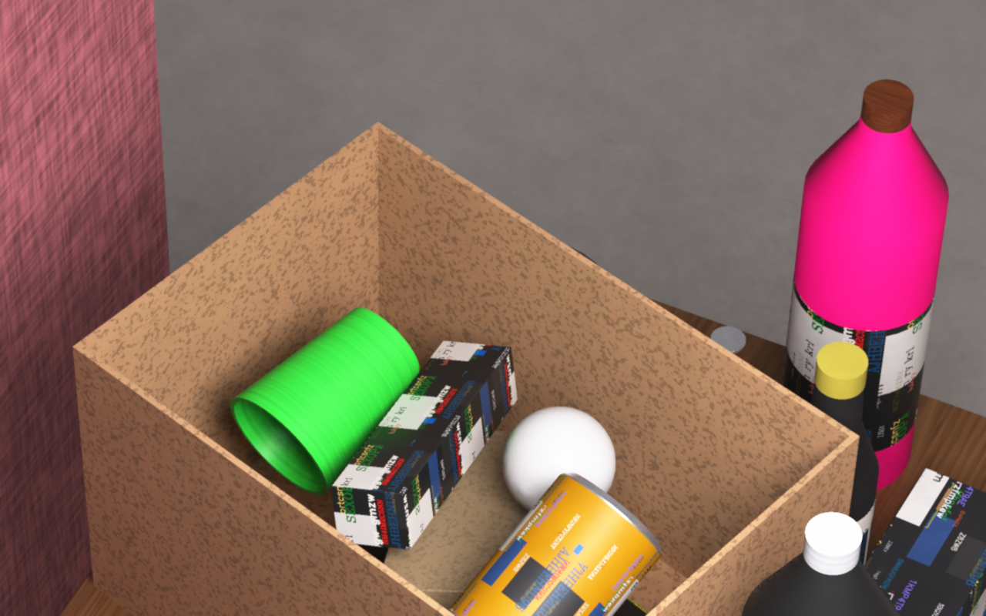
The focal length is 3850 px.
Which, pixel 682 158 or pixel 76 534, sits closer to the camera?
pixel 76 534

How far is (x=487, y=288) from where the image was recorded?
2392mm

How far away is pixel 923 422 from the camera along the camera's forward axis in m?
2.52

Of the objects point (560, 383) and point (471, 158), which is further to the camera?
point (471, 158)

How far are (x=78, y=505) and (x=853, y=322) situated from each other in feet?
2.31

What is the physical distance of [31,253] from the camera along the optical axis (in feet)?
8.45

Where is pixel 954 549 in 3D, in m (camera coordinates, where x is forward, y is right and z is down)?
(2.351, 0.282, 0.148)

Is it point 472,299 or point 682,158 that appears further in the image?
point 682,158

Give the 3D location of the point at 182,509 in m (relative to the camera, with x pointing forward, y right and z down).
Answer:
(2.264, -0.182, 0.119)

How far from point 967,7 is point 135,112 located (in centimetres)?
133.6

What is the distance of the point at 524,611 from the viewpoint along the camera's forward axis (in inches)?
84.31

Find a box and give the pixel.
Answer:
(424, 445)

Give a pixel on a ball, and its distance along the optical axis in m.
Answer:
(556,453), 2.230 m

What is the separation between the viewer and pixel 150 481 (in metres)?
2.27

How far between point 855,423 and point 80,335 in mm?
671

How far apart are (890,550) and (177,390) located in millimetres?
447

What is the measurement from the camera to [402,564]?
2.25 meters

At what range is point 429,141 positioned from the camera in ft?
11.92

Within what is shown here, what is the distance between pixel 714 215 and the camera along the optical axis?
3574 mm
